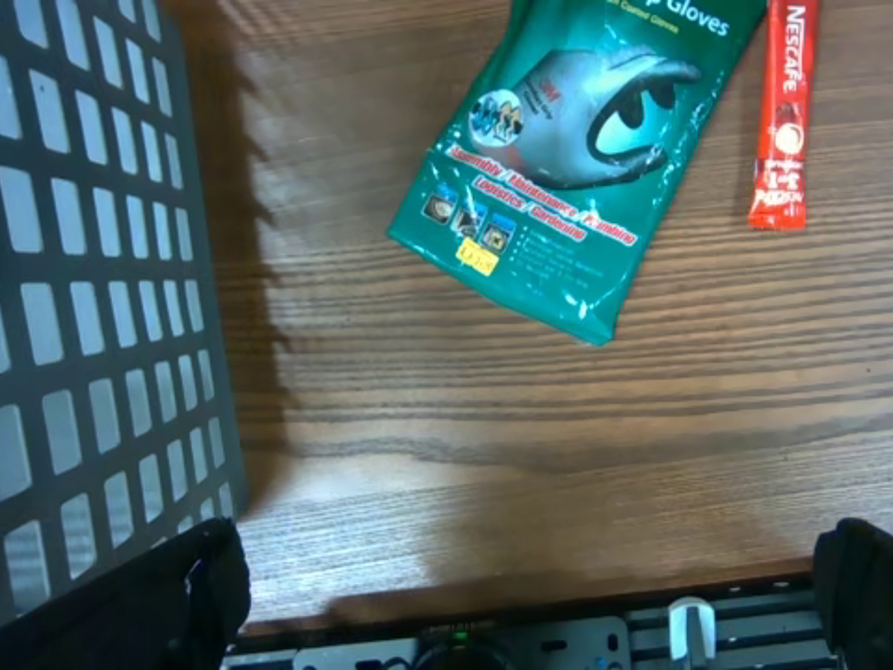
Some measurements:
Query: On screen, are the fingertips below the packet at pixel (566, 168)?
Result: Yes.
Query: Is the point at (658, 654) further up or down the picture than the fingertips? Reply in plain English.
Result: The point at (658, 654) is further down in the picture.
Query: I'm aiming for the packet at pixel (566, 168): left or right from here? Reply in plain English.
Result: Relative to the gripper, the packet at pixel (566, 168) is on the right.
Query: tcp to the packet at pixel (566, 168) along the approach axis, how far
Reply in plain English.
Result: The forward distance from the fingertips along the gripper's pointing direction to the packet at pixel (566, 168) is 0.271 meters.
